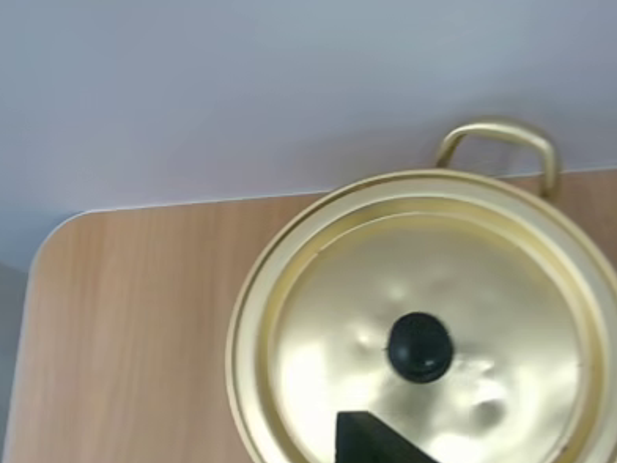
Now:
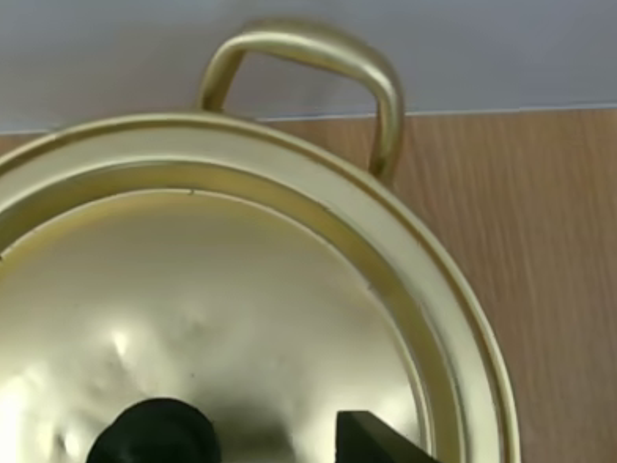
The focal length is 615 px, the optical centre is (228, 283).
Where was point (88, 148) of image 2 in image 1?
[373, 191]
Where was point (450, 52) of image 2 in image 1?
[594, 130]
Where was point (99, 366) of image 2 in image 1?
[381, 303]
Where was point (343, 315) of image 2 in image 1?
[525, 279]
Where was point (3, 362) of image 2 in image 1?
[325, 306]
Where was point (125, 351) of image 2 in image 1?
[395, 298]
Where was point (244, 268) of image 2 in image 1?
[464, 254]
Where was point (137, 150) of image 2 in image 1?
[401, 191]
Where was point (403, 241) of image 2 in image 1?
[561, 235]
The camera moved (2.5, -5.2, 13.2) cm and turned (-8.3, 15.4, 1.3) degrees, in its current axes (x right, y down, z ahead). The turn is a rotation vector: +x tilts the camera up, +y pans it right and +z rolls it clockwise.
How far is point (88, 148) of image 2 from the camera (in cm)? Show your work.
In image 1: (373, 191)
Lens distortion: small
Without the rotation = (373, 191) rotated by (8.3, -15.4, -1.3) degrees = (204, 99)
Shift in x = 204 - 88 = 116 px
Pixels from centre = 204 - 228 = -24 px
Depth = (focal length * move right - pixels from centre * move ahead) / shift = (615 * 2.5 - (-24) * 13.2) / 116 = (1537.5 - (-316.8)) / 116 = 1854.3 / 116 = 16.0 cm
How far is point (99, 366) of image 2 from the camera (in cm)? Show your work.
In image 1: (381, 303)
Lens distortion: small
Without the rotation = (381, 303) rotated by (8.3, -15.4, -1.3) degrees = (212, 212)
Shift in y = 212 - 366 = -154 px
Pixels from centre = 212 - 283 = -71 px
Depth = (focal length * move down - pixels from centre * move ahead) / shift = (615 * (-5.2) - (-71) * 13.2) / (-154) = (-3198 - (-937.2)) / (-154) = -2260.8 / (-154) = 14.7 cm
